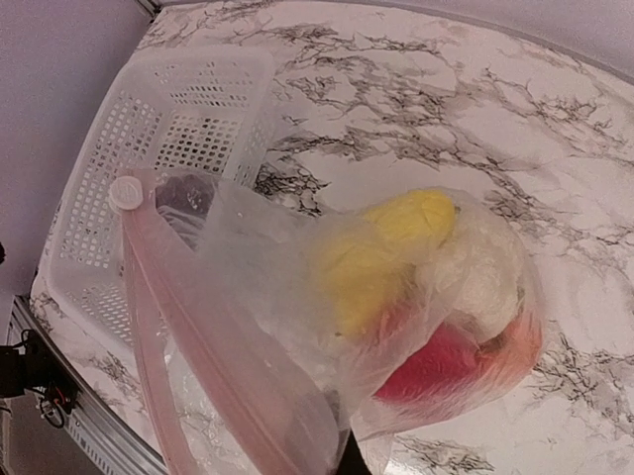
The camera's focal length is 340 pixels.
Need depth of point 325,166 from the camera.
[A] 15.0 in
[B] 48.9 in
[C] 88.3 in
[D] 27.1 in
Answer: A
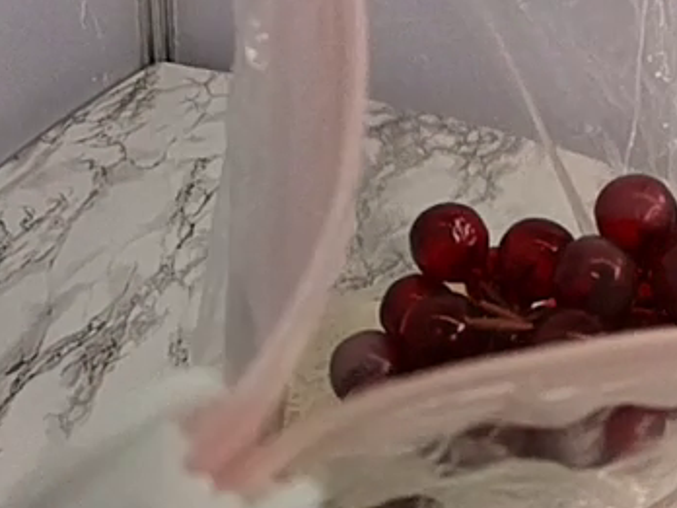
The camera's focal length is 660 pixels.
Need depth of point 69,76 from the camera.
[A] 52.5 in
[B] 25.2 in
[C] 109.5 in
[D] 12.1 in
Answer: B
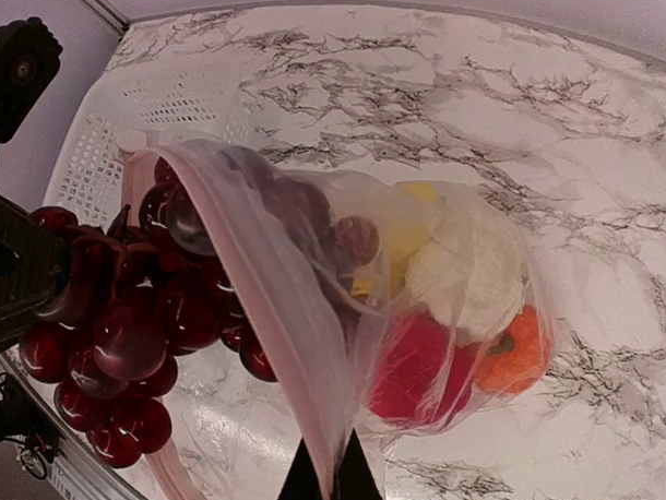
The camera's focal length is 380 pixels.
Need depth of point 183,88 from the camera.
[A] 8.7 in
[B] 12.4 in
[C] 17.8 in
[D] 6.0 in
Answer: C
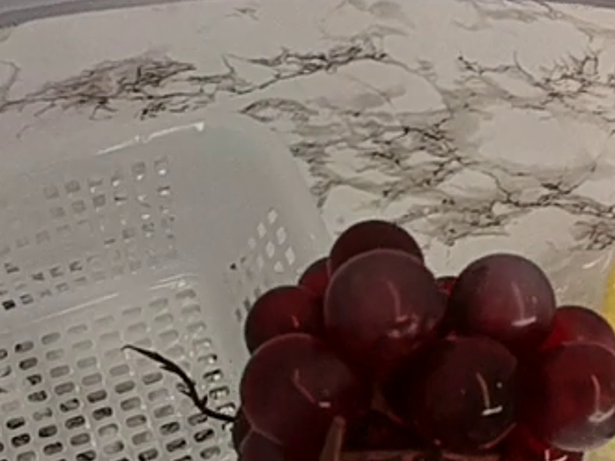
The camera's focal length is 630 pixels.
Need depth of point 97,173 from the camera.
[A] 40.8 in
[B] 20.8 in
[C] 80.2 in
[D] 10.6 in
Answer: D
